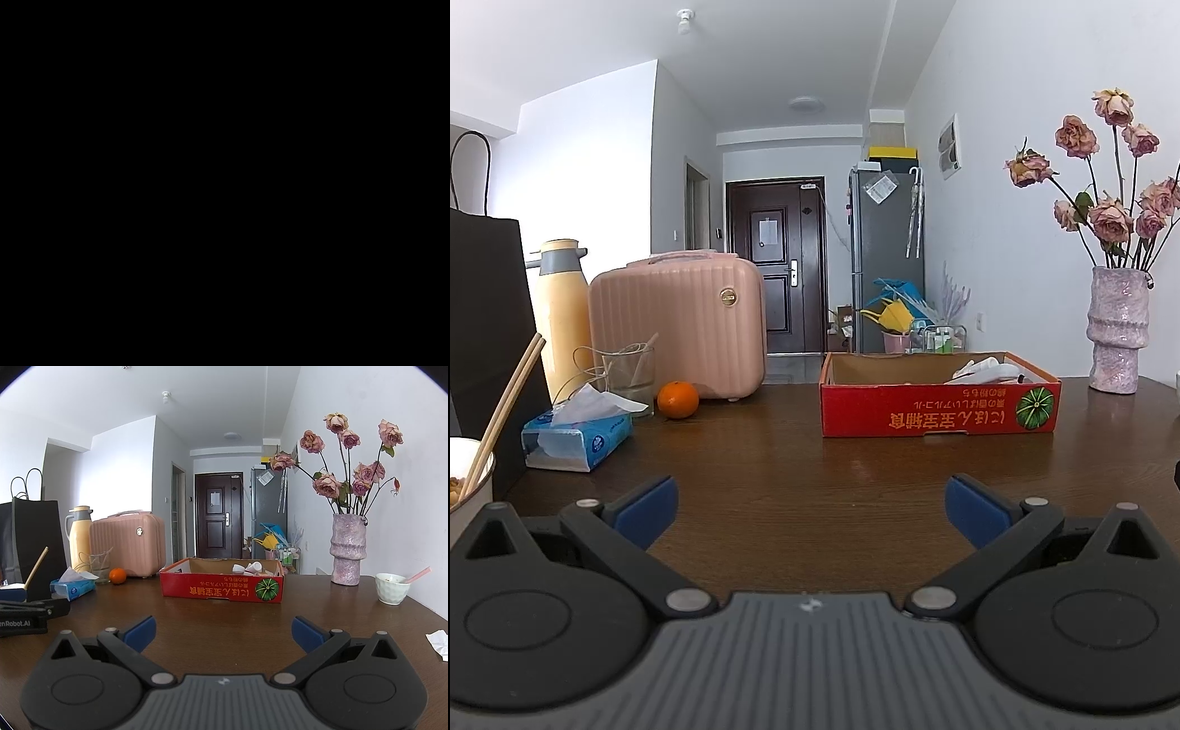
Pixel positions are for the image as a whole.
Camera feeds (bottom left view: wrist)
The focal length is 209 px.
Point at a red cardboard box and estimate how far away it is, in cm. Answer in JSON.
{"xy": [221, 590], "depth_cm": 51.6}
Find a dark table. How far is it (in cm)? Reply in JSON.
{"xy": [224, 612], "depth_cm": 45.5}
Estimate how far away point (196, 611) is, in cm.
46.1
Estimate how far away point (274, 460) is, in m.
0.513
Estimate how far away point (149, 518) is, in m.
0.674
